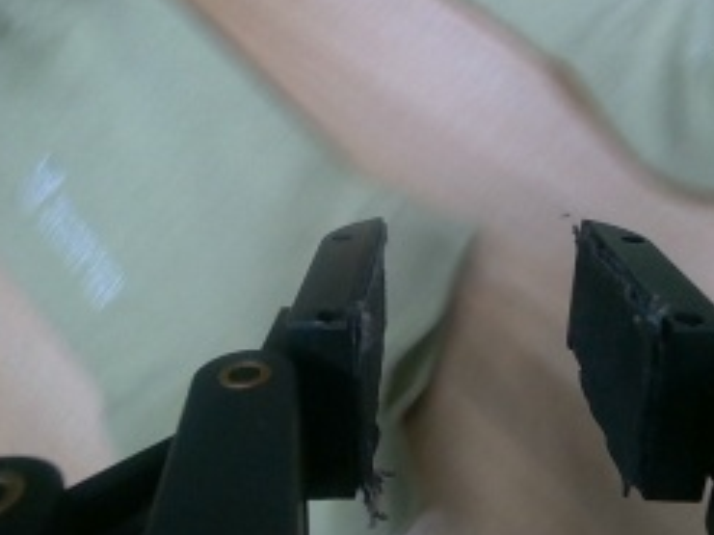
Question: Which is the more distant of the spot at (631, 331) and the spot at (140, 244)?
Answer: The spot at (140, 244).

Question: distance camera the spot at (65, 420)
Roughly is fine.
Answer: 15 cm.

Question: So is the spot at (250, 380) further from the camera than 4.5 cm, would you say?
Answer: Yes.

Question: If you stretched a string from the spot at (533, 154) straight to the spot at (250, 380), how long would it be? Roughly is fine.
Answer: 10 cm.

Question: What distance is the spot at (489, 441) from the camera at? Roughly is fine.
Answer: 13 cm.

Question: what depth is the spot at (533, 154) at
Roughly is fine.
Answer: 15 cm.

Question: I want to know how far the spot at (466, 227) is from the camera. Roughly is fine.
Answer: 14 cm.

